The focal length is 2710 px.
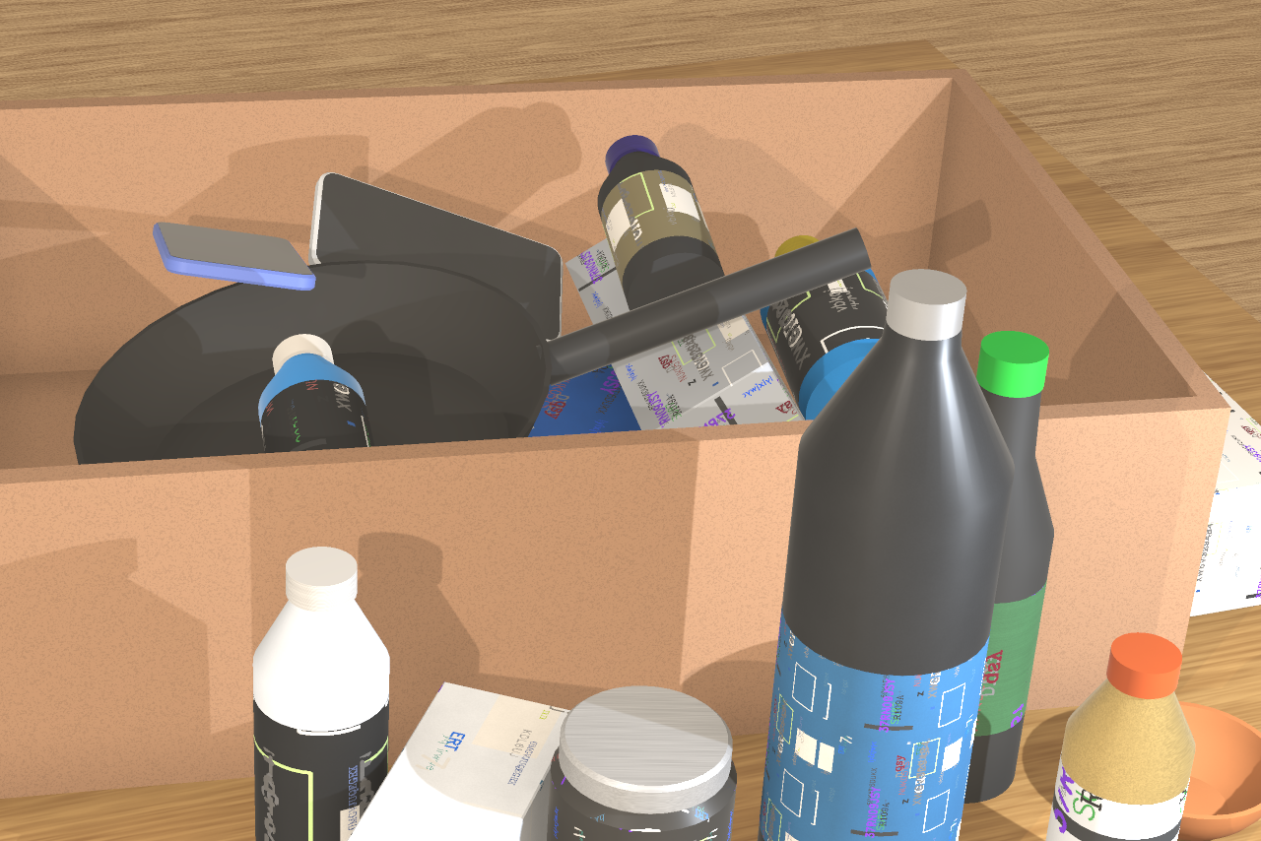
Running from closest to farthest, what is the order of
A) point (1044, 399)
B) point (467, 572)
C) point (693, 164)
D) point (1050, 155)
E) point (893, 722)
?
point (893, 722) < point (467, 572) < point (1044, 399) < point (693, 164) < point (1050, 155)

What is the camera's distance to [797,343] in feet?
4.793

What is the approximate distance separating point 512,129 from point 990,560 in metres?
0.556

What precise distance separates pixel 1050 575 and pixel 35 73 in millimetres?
2739

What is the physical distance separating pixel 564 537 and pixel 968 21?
3040mm

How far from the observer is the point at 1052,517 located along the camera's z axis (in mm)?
1290

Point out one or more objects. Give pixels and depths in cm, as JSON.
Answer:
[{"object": "phone", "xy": [434, 241], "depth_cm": 150.2}, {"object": "bottle", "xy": [653, 224], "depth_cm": 140.4}]

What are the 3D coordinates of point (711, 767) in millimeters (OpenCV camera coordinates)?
(34, 145, 1134)

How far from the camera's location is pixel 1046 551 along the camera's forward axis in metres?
1.225

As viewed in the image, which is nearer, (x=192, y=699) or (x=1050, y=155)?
(x=192, y=699)

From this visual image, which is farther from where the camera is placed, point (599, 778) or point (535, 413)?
point (535, 413)

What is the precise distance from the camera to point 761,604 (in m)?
1.279

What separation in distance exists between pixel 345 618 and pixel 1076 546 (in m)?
0.372

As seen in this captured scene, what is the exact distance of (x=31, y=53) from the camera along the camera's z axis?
3.839m

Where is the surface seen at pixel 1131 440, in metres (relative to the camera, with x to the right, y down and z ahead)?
(0.236, 0.010, 1.276)

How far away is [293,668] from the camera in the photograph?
1.139 metres

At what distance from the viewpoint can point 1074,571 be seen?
131.0cm

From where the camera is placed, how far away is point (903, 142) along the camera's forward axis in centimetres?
161.6
